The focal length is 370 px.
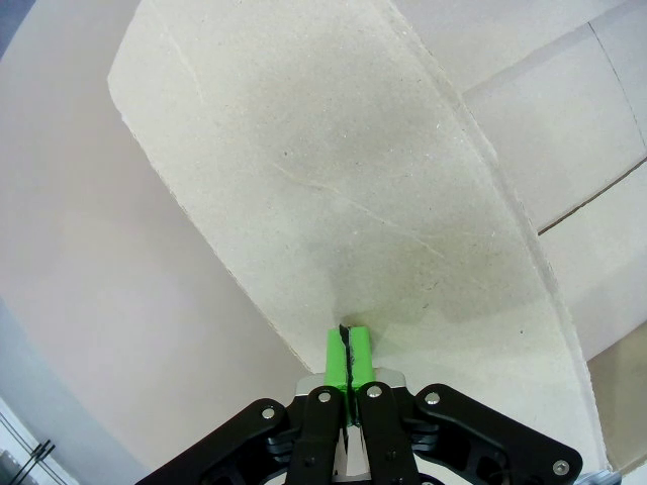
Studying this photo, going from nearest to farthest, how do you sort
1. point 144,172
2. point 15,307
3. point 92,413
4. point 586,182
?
point 586,182 → point 144,172 → point 15,307 → point 92,413

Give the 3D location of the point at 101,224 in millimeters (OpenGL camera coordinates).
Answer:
(-174, 18, -253)

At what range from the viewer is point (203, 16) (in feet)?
0.344

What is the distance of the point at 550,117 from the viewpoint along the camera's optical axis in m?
0.175

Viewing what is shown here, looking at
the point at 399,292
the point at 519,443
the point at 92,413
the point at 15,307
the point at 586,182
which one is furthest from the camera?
the point at 92,413

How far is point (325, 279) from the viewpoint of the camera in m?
0.138

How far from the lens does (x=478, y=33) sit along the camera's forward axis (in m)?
0.167

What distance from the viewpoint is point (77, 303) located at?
290 millimetres

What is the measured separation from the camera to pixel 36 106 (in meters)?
0.227

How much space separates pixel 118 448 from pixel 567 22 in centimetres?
61.0

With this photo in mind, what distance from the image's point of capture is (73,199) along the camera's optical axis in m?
0.250

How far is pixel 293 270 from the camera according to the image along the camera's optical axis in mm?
142

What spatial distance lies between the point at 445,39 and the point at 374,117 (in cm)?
11.4

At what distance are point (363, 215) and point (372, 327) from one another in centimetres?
4.8

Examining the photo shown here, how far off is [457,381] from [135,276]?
240mm

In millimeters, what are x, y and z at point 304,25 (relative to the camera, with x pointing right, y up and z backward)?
(-5, 67, -97)

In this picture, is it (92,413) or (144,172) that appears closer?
(144,172)

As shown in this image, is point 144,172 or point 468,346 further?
point 144,172

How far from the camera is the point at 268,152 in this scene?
0.121 metres

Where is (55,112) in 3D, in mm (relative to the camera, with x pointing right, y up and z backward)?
(-216, 109, -226)

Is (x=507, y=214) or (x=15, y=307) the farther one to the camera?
(x=15, y=307)

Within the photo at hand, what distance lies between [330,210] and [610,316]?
23.4 cm

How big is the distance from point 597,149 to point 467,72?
97mm
